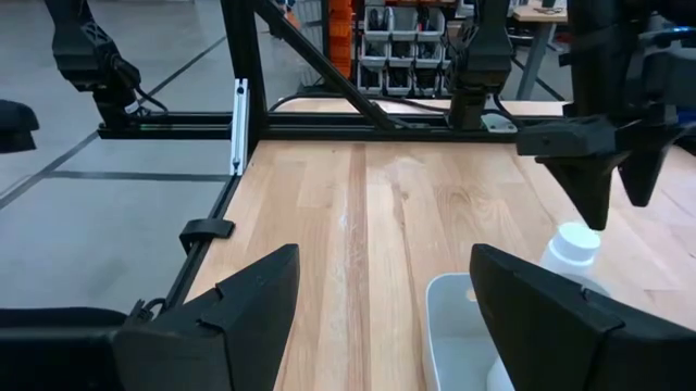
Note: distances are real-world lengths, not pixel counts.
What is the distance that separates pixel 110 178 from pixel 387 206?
6.550 ft

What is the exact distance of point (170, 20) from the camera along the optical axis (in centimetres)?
451.0

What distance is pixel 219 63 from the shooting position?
126.78 inches

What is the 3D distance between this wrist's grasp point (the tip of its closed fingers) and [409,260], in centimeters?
29.1

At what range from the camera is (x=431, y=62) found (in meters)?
2.103

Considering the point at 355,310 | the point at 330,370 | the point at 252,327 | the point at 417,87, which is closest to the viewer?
the point at 252,327

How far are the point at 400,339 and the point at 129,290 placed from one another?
1.361 m

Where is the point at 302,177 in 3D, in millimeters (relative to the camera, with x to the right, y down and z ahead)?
(-67, -28, 516)

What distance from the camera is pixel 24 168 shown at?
1996mm

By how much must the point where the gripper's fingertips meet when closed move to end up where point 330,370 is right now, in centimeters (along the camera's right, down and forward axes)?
(-2.6, 12.7, 18.3)

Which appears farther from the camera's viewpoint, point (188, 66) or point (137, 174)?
point (188, 66)

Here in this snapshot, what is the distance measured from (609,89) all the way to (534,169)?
0.971 ft

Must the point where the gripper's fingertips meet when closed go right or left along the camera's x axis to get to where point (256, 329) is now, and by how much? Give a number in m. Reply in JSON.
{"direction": "left", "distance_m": 0.029}

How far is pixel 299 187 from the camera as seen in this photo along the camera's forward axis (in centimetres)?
49.6

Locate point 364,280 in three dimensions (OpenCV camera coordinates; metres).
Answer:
(0.017, 0.088, 0.368)

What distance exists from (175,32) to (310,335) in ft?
15.419

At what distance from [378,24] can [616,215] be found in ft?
6.693

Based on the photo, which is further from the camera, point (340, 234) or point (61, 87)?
point (61, 87)

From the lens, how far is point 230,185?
0.500 m

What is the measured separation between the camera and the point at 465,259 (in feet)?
1.284

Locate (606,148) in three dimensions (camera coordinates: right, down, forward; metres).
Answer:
(0.173, -0.033, 0.234)

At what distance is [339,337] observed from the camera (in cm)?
31.6

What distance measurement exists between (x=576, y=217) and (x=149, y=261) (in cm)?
152.0

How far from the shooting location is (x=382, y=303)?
345 millimetres

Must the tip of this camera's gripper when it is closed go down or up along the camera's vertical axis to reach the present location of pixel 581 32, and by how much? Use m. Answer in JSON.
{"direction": "up", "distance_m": 0.143}

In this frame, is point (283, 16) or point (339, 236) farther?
point (283, 16)

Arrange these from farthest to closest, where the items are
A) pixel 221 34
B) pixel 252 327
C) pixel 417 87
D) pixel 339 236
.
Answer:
pixel 221 34
pixel 417 87
pixel 339 236
pixel 252 327
